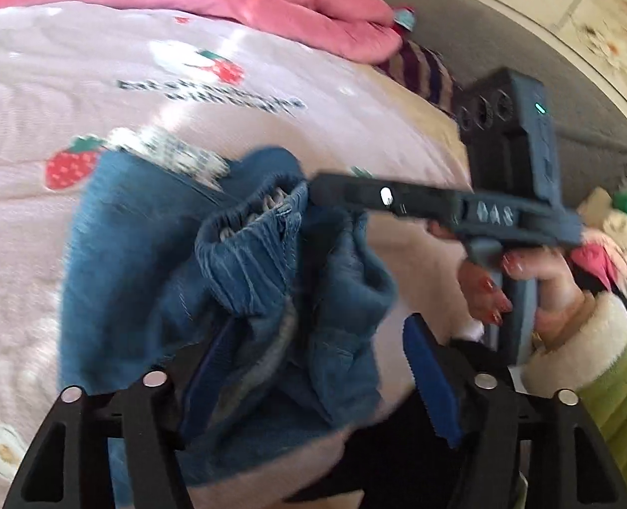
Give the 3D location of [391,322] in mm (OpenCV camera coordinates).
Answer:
(65, 57, 244)

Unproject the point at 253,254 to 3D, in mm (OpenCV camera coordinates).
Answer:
(-25, 0, 124)

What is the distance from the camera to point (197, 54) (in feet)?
1.233

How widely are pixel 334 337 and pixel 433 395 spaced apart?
0.249 feet

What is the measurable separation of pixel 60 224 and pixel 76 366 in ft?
0.371

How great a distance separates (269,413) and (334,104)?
0.460 meters

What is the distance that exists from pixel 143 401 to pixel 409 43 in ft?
4.884

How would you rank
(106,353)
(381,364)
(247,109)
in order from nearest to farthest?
1. (106,353)
2. (381,364)
3. (247,109)

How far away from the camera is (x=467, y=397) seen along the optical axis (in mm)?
69

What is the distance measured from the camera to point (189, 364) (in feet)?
0.265

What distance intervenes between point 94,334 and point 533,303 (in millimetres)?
257

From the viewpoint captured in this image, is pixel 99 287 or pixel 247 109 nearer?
pixel 99 287

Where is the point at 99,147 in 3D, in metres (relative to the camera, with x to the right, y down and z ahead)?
(-0.190, -0.093, 0.210)

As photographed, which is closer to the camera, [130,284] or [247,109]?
[130,284]

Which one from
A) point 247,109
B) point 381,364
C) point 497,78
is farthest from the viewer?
point 247,109

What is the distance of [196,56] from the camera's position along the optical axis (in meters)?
0.372

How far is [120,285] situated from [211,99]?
0.286m

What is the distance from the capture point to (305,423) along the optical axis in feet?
0.485

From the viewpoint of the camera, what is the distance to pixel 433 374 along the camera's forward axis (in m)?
0.084

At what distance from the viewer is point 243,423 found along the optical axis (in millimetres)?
136

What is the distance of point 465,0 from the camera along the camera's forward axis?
1.057 m

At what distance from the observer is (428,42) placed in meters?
1.222
